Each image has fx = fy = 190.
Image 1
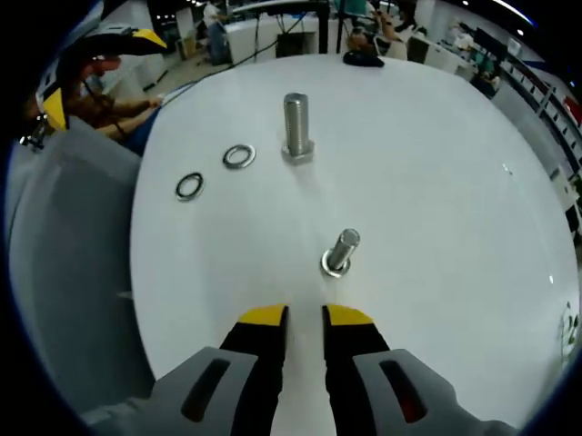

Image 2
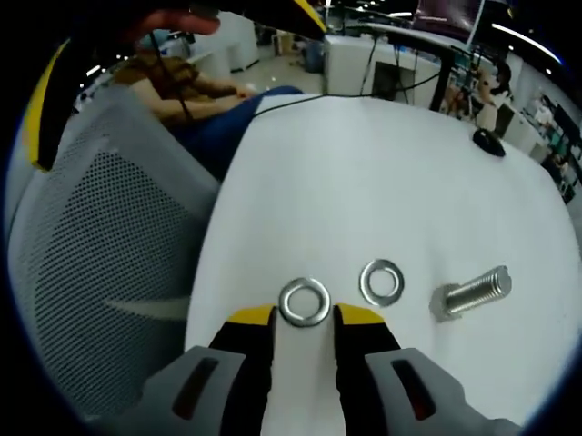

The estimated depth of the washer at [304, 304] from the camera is 5.0 inches.
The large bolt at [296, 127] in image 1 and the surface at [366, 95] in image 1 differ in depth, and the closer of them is the large bolt at [296, 127] in image 1.
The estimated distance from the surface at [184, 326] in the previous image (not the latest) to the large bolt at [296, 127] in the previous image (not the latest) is 7.3 inches.
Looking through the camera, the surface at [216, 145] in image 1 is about 7.9 inches away.
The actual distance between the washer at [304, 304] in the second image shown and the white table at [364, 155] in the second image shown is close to 6.8 inches.
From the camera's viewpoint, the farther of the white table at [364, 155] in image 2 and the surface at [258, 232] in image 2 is the white table at [364, 155] in image 2.
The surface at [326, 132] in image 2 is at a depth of 9.1 inches.
